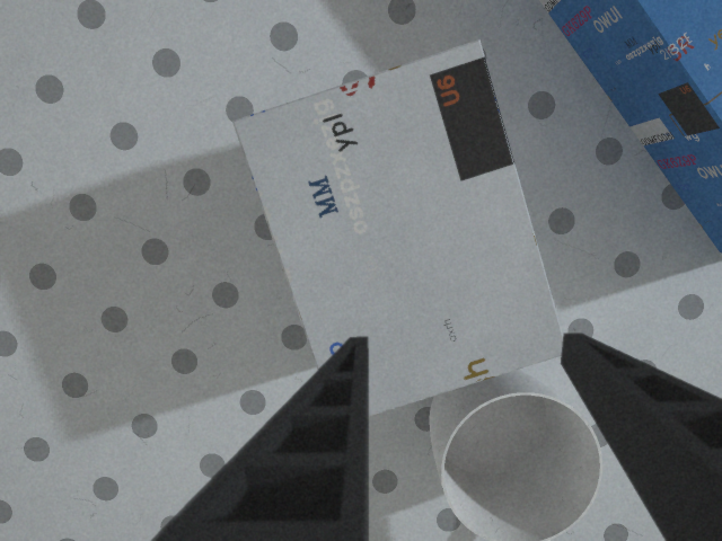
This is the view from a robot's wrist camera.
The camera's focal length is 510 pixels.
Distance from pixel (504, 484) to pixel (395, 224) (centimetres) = 18.5
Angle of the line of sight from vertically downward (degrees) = 7
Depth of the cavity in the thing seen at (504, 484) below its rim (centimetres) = 5.9
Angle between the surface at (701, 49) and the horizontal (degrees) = 0
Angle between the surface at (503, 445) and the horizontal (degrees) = 0
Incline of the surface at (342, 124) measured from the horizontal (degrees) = 0
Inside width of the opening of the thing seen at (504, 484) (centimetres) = 7.4
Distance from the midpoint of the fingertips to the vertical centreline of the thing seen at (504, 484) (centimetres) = 10.5
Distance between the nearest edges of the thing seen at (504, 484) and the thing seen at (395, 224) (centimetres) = 2.2
